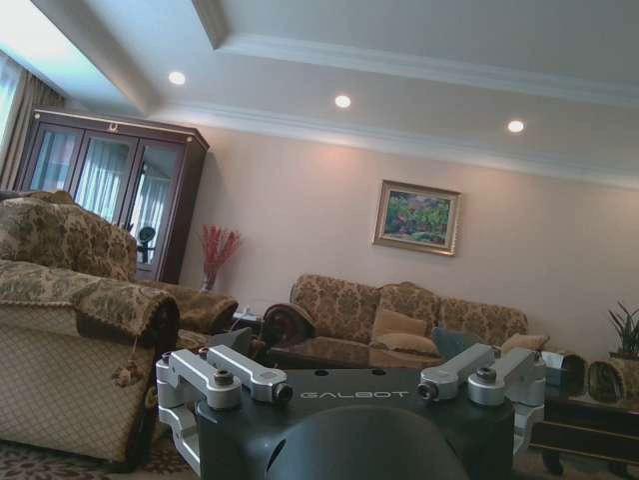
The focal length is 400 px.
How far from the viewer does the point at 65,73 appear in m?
3.404

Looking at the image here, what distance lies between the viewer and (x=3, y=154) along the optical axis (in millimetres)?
3451

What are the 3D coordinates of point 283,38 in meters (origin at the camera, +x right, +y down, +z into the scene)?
(-0.291, -1.571, 2.967)

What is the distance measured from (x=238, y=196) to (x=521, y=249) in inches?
109.54

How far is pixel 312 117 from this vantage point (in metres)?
3.932

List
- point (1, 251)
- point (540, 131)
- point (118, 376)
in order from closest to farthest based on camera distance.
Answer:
point (118, 376), point (1, 251), point (540, 131)

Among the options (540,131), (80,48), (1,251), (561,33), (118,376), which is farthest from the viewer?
(540,131)

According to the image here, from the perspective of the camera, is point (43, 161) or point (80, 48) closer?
point (80, 48)

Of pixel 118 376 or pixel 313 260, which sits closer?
pixel 118 376

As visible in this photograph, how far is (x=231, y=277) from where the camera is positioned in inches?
147.25

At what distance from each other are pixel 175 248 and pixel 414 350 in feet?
7.424

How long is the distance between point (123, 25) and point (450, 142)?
3.001 metres

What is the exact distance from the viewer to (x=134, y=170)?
3491 millimetres

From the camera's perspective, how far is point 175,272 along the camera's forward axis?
3652 mm

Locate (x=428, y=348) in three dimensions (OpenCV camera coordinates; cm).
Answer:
(72.0, 68.8, 263.6)

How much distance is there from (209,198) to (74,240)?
2.137m

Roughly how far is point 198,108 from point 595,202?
159.84 inches

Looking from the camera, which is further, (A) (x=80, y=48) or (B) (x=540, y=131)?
(B) (x=540, y=131)

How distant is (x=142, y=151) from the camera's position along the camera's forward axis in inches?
139.24

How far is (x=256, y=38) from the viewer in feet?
9.830

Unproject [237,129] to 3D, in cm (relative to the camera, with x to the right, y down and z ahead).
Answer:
(-85.7, -118.1, 399.4)

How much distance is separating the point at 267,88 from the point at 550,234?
299.3 centimetres

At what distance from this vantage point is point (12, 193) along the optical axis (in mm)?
1610
